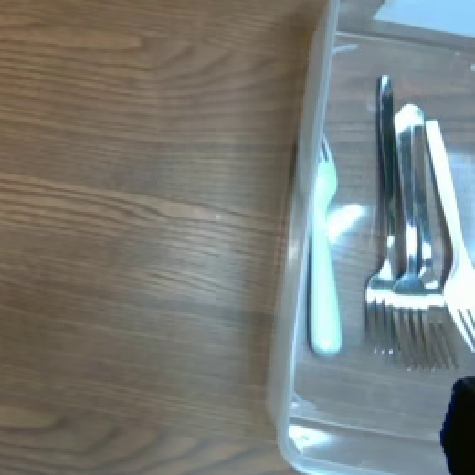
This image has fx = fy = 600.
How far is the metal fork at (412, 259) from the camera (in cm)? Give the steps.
True span ≈ 18.1 cm
Endpoints: (394, 117), (426, 365)
Span in pixels = sqrt((426 - 394)^2 + (365 - 117)^2) = 250 px
Distance = focal length * true span / span in pixels = 600 * 18.1 / 250 = 43.4 cm
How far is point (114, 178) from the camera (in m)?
0.44
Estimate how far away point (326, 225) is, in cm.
42.8
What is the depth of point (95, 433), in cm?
40.7
